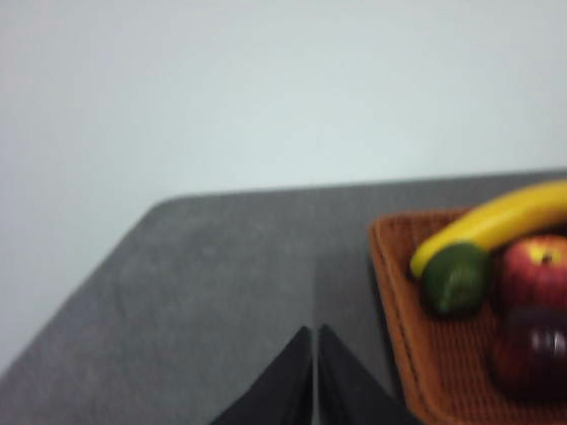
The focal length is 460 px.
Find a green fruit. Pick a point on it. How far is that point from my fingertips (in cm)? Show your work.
Where the fingertips would meet: pixel (319, 339), depth ≈ 12.3 cm
Green fruit: pixel (457, 277), depth ≈ 37.3 cm
Forward = object depth - fingertip depth = 37.3 - 12.3 = 25.0 cm
Right of the fingertips ≈ 11.4 cm
Down from the fingertips ≈ 0.9 cm
Distance = √(forward² + right² + down²) = √(25.0² + 11.4² + 0.9²) = 27.5 cm
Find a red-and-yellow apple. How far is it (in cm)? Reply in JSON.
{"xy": [547, 269], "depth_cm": 34.2}
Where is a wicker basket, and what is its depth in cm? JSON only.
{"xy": [440, 355], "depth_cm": 35.7}
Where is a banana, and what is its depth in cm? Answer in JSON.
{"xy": [534, 208], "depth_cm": 41.9}
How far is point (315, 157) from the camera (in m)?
0.726
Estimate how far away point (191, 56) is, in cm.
65.5
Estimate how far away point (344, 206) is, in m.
0.675
